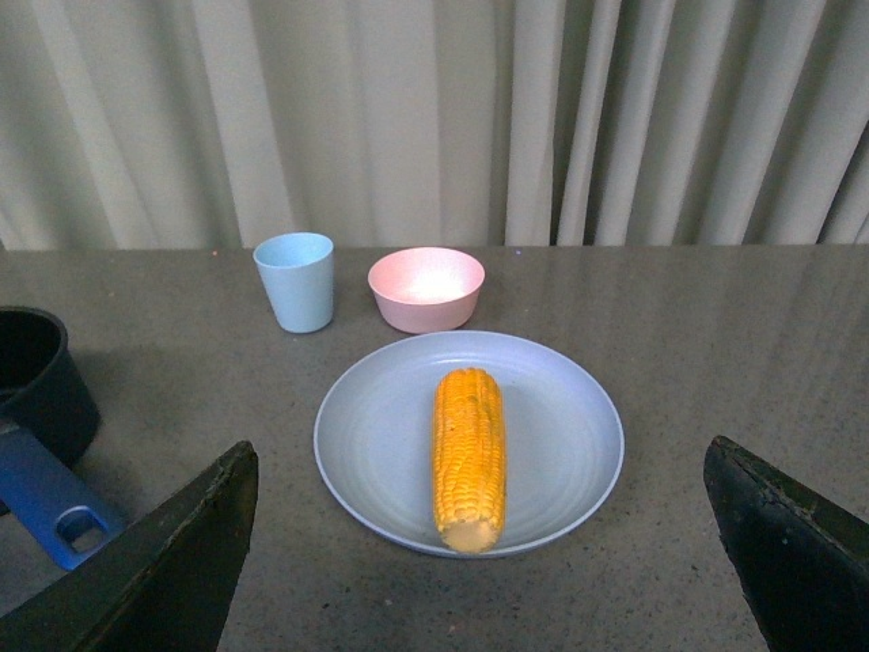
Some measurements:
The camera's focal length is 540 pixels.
is the gripper right of the plate @ (570,435)
(Y/N)
N
Guess how far the plate @ (570,435) is from the lens. Tell me briefly.
414 mm or so.
